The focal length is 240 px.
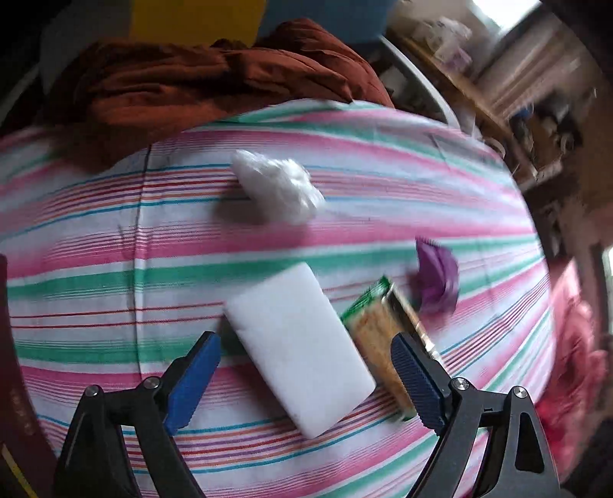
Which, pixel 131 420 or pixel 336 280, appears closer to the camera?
pixel 131 420

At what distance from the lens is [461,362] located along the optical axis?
0.186 m

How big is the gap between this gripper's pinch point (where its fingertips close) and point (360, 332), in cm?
4.2

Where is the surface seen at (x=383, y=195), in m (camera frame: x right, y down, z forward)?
(0.074, -0.069, 0.206)

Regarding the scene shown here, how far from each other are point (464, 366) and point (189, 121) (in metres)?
0.336

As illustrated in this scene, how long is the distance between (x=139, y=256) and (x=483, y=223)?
395 millimetres

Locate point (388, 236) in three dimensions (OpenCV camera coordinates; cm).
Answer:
(7.2, -2.7, 19.4)

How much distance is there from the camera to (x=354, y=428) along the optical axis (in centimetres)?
13.9

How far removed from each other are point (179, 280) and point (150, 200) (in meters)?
0.065

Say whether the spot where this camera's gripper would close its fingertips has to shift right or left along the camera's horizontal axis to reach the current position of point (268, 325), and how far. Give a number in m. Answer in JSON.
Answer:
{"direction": "left", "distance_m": 0.019}

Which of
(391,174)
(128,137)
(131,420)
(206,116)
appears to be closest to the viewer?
(131,420)

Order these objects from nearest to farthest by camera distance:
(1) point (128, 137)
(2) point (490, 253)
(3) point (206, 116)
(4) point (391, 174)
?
(1) point (128, 137) → (3) point (206, 116) → (4) point (391, 174) → (2) point (490, 253)

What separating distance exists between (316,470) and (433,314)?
163 millimetres

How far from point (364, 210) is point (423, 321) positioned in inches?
4.35

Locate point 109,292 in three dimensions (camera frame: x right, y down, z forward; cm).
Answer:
(-12.5, 1.6, 11.2)

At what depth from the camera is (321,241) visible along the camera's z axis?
0.564 feet

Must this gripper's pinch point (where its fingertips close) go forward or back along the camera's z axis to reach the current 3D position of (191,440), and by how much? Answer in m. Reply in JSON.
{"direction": "back", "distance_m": 0.026}

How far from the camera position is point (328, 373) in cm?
12.2

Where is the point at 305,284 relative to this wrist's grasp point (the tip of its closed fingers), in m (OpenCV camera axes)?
(0.000, -0.025, 0.003)

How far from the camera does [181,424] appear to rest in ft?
0.208

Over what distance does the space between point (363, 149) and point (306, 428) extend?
243mm

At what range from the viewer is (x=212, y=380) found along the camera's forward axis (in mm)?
122

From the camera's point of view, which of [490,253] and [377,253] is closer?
[377,253]

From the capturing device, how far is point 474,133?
633 millimetres

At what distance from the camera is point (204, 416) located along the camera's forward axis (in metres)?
0.113

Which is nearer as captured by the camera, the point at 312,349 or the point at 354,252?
the point at 312,349

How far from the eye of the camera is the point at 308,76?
17.2 centimetres
